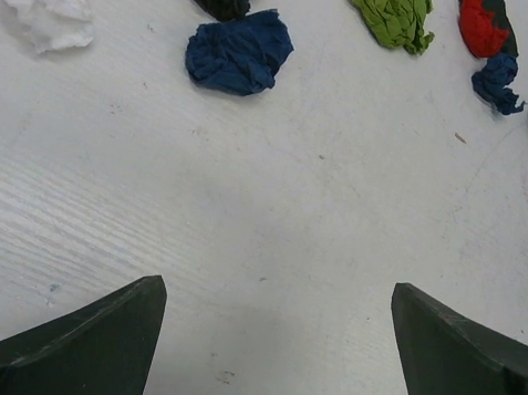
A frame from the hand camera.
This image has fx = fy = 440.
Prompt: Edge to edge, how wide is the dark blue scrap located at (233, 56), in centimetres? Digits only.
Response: 3.6

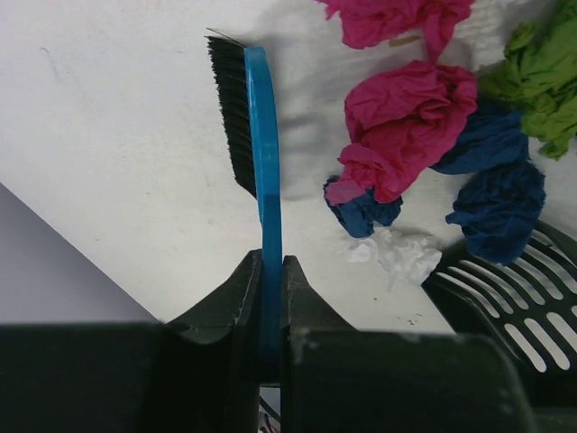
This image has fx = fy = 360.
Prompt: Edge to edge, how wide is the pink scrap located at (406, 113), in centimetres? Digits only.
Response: 4.6

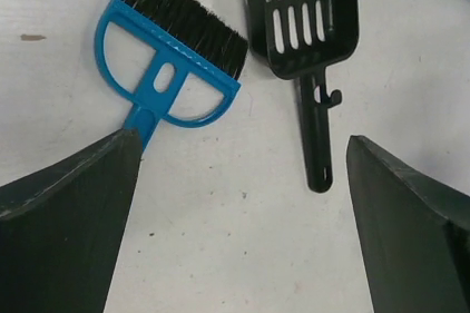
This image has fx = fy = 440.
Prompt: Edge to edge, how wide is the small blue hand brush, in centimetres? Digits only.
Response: 10.5

